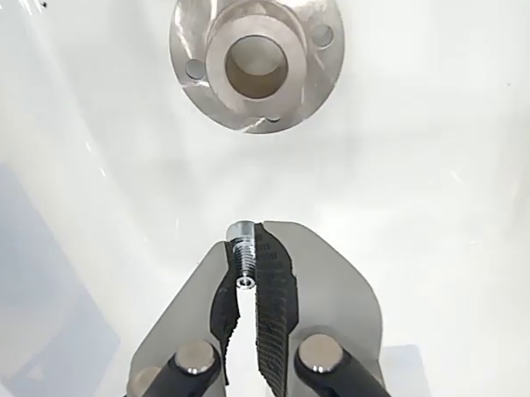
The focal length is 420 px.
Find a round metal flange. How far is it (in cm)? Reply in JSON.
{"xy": [256, 31], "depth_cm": 11.7}
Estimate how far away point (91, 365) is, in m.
0.172
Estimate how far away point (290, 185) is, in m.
0.176
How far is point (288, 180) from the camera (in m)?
0.175
